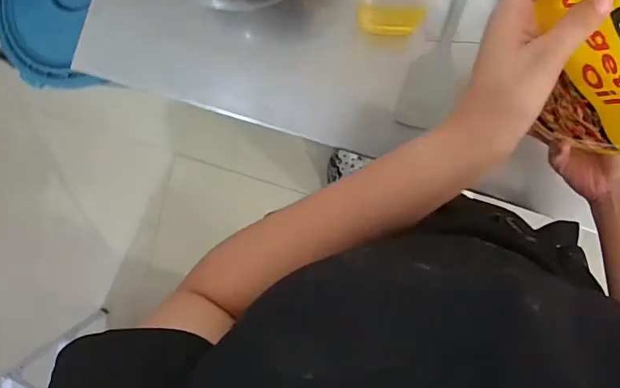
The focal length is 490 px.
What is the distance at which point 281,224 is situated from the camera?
0.297 meters

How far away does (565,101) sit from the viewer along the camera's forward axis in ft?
0.982

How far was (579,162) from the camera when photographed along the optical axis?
400 mm

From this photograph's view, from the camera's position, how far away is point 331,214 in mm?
279

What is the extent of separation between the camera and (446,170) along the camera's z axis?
0.846 ft

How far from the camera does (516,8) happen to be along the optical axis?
0.779ft

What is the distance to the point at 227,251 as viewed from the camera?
0.315 meters
